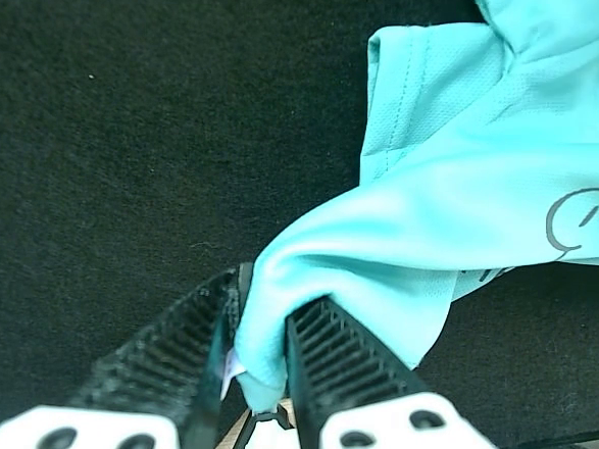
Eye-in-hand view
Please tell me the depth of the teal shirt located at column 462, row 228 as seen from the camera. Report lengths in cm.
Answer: 13.7 centimeters or so.
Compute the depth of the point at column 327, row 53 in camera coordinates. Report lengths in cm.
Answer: I'd say 17.5 centimeters.
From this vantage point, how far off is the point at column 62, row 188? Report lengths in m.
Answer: The depth is 0.193 meters.
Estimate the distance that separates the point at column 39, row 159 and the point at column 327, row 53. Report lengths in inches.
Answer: Looks like 4.9 inches.
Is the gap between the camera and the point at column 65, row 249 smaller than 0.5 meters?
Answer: yes
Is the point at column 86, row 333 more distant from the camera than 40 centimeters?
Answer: no
